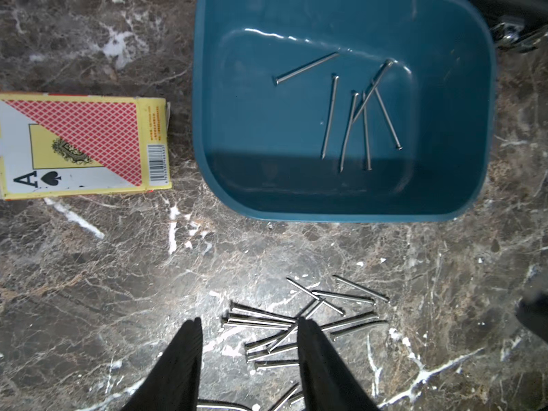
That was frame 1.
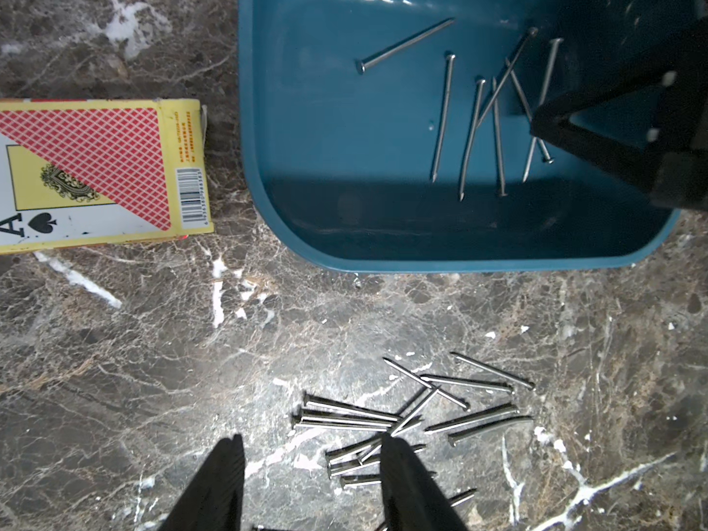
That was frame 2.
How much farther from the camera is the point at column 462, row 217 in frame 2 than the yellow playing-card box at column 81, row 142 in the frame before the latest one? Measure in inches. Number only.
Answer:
3.3
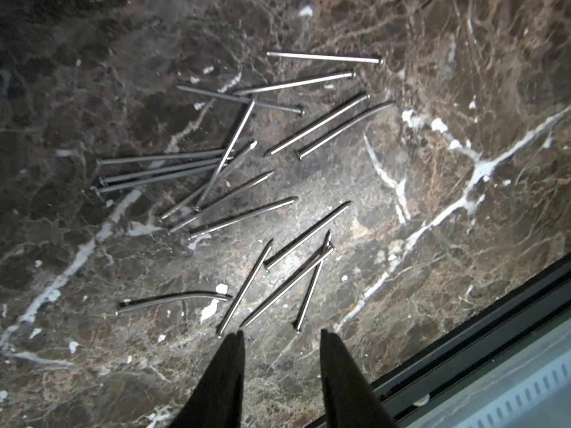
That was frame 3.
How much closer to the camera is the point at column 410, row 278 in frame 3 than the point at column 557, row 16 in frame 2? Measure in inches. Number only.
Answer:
1.7
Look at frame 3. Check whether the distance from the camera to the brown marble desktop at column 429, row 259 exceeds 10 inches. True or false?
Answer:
False.
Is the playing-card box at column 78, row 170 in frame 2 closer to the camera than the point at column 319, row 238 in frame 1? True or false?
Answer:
True.
